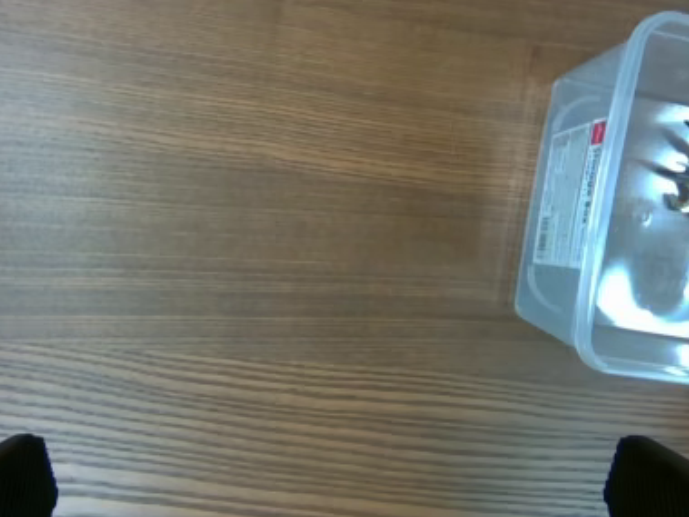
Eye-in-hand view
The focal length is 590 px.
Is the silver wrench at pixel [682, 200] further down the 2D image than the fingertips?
no
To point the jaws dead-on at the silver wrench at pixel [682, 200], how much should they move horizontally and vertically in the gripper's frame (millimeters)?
right: 242 millimetres, down: 72 millimetres
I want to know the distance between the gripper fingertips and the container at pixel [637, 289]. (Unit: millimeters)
377 millimetres
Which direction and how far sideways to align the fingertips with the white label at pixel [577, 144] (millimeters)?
right: 141 millimetres
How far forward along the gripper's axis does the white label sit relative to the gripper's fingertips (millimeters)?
264 millimetres
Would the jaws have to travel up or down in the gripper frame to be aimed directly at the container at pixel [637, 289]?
down
